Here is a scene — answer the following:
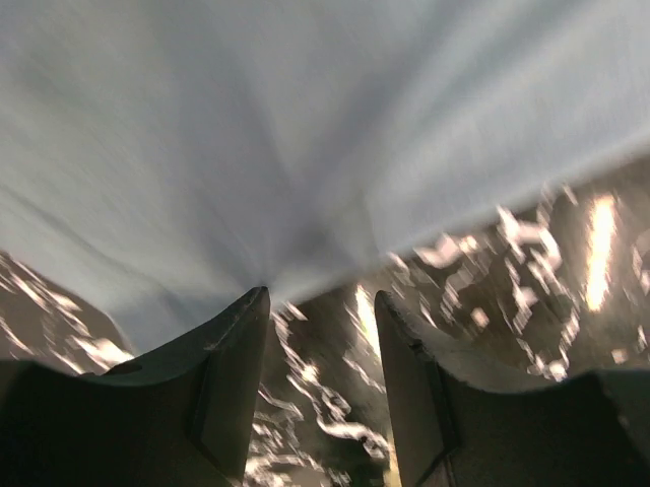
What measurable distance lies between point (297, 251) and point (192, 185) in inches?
1.78

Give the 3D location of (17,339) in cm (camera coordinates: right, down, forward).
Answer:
(-14.3, 4.3, 18.2)

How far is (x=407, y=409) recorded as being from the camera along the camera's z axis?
95mm

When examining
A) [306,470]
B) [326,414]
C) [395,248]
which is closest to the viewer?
[395,248]

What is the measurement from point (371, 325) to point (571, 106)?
115 mm

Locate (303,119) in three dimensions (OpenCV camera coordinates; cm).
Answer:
(-0.7, -3.8, 11.8)

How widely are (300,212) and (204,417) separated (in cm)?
8.1

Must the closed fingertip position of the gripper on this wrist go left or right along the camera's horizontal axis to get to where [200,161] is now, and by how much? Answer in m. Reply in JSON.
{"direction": "left", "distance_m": 0.038}

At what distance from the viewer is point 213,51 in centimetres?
10.5

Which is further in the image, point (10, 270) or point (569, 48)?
point (10, 270)

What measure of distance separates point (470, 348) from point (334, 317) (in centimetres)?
9.4

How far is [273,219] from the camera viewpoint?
142 millimetres

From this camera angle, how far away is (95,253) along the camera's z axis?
0.15m

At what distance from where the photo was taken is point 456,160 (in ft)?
0.42

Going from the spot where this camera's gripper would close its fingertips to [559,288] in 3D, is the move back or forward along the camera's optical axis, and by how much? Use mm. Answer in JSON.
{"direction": "forward", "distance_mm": 22}

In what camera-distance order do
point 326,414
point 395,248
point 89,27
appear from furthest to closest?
point 326,414 → point 395,248 → point 89,27

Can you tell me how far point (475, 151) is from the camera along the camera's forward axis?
0.13 m

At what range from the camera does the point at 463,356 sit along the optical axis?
0.274 feet

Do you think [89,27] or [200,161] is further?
[200,161]

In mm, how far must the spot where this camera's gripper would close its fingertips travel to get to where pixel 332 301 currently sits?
24

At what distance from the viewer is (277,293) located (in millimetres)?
167

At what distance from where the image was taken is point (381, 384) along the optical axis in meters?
0.22

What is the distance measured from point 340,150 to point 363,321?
3.38 inches

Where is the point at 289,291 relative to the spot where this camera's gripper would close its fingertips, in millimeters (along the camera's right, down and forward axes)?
(-13, -1, 18)

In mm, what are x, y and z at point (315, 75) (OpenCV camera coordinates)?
(-3, -48, 110)

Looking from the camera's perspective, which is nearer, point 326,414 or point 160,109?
point 160,109

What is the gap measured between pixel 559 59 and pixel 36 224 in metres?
0.18
